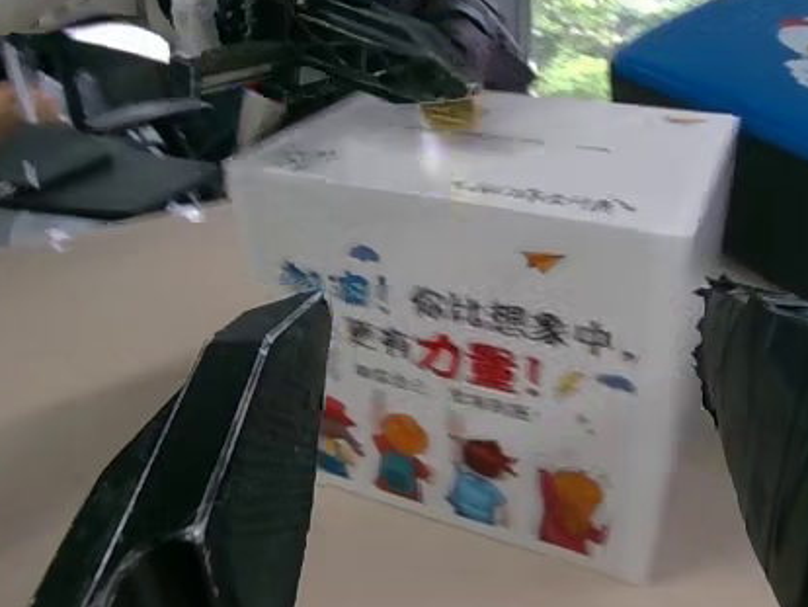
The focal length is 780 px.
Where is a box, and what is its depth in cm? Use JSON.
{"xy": [510, 264], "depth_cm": 24.8}
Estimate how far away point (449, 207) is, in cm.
24.9
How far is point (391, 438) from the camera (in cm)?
30.1
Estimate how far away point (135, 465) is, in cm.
6.7
